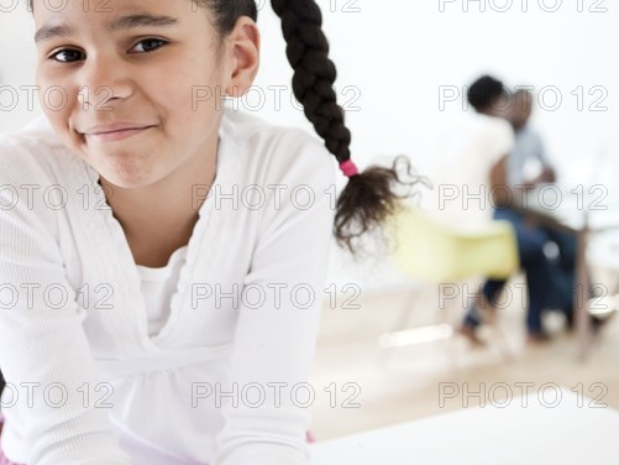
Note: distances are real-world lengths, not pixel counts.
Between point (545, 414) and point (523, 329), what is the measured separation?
2.55 metres

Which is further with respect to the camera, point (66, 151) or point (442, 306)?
point (442, 306)

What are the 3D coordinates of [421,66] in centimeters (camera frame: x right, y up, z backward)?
(56, 83, -390)

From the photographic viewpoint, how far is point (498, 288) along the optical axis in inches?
133

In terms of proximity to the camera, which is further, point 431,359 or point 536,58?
point 536,58

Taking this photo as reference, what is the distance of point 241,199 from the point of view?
3.18ft

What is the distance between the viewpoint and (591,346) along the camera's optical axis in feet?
10.5

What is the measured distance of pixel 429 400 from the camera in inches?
108

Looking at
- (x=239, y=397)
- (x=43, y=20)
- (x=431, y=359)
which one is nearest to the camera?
(x=43, y=20)

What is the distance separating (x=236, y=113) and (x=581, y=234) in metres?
2.20

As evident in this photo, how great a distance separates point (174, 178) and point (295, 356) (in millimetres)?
255

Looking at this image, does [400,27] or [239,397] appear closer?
[239,397]

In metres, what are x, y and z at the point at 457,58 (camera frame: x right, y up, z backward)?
(0.76, 0.89, -4.01)

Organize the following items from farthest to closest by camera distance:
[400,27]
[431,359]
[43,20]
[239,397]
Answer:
[400,27], [431,359], [239,397], [43,20]

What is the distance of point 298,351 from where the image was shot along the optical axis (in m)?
0.94

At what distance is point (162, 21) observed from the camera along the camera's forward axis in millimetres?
781

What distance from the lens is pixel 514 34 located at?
4165 millimetres

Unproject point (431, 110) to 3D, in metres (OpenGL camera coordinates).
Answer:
(0.62, 0.61, -3.96)

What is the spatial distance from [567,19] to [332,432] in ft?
9.52

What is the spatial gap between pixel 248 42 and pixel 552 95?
12.2 feet

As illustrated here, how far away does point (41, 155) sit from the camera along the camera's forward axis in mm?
897

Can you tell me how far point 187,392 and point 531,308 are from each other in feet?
8.36

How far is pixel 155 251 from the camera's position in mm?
973
